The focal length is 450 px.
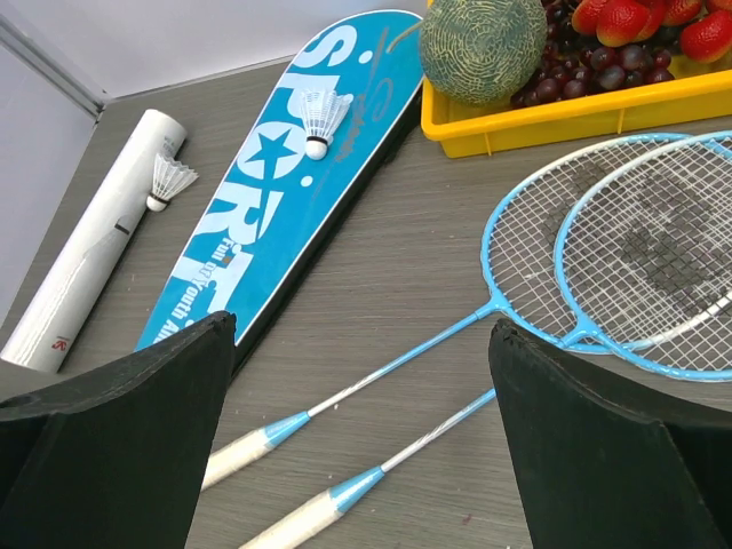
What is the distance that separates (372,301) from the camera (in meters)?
0.464

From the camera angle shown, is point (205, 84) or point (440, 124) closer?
point (440, 124)

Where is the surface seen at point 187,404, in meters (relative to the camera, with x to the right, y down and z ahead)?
(-0.045, 0.033, 0.112)

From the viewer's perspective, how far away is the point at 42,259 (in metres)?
0.708

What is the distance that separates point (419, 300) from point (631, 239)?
0.197 metres

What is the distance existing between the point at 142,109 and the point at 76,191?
0.184m

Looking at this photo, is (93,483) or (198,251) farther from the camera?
(198,251)

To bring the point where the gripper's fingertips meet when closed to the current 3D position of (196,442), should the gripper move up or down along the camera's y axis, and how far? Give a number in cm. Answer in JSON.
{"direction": "down", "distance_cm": 2.7}

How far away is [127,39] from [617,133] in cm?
75.7

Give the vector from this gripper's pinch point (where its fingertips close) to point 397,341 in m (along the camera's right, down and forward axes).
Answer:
(0.032, 0.047, 0.287)

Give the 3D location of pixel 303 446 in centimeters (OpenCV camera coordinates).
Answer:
(-6.1, 16.4, 42.5)

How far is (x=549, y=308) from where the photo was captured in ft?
1.286

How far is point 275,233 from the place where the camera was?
0.531 metres

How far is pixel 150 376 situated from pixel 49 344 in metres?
0.590

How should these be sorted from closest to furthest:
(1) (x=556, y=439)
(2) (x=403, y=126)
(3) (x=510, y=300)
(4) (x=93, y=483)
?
1. (4) (x=93, y=483)
2. (1) (x=556, y=439)
3. (3) (x=510, y=300)
4. (2) (x=403, y=126)

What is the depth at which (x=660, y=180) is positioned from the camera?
0.398m

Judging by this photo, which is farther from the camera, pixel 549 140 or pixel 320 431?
pixel 549 140

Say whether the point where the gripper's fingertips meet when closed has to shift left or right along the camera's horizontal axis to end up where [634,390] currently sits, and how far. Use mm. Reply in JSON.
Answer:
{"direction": "right", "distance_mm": 55}

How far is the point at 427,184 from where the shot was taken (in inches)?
19.74

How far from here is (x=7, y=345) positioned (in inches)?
21.54

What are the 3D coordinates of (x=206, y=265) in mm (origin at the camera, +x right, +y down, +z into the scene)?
(-196, -10, 543)

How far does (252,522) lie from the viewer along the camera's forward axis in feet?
1.353

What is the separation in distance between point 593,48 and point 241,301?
44.4cm

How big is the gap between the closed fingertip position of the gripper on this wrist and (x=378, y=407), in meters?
0.287

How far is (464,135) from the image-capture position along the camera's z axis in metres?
0.458

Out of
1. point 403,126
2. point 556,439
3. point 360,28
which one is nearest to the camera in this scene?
point 556,439

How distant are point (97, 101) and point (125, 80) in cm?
10.3
